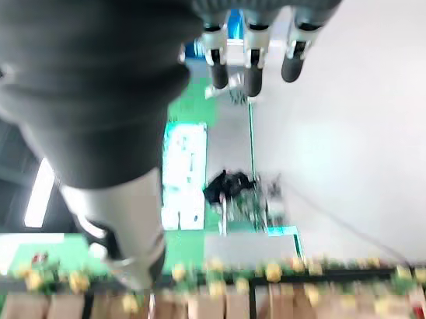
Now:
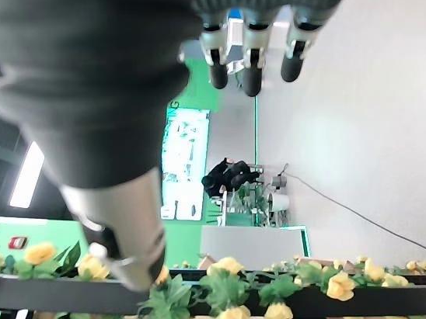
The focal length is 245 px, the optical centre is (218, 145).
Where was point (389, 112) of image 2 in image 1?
[360, 133]
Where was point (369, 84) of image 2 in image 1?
[344, 108]
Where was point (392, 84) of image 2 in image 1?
[360, 109]
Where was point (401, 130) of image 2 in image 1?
[369, 147]
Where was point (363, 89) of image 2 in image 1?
[339, 112]
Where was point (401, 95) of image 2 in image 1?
[367, 119]
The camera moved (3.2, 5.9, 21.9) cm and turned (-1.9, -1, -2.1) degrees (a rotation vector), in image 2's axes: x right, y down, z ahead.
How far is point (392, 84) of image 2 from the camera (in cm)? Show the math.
Same point in image 1: (360, 109)
Lens distortion: small
Without the rotation = (360, 109) rotated by (1.9, 1, 2.1) degrees = (368, 106)
Disparity in x = 368 - 392 = -24 px
Pixels from centre = 368 - 218 = 150 px
Depth = (focal length * move right - pixels from centre * move ahead) / disparity = (245 * 3.2 - 150 * 21.9) / (-24) = (784 - 3285) / (-24) = -2501 / (-24) = 104.2 cm
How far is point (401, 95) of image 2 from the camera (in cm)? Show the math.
Same point in image 1: (367, 119)
Lens distortion: small
Without the rotation = (367, 119) rotated by (1.9, 1, 2.1) degrees = (375, 116)
Disparity in x = 375 - 401 = -26 px
Pixels from centre = 375 - 218 = 157 px
Depth = (focal length * move right - pixels from centre * move ahead) / disparity = (245 * 3.2 - 157 * 21.9) / (-26) = (784 - 3438.3) / (-26) = -2654.3 / (-26) = 102.1 cm
